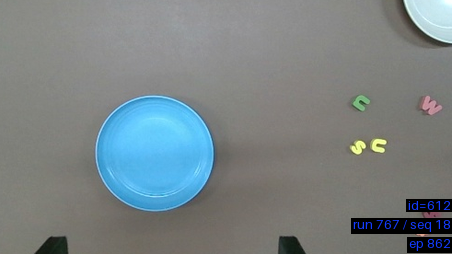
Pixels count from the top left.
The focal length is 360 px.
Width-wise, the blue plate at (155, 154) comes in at 200 mm.
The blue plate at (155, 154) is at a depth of 618 mm.
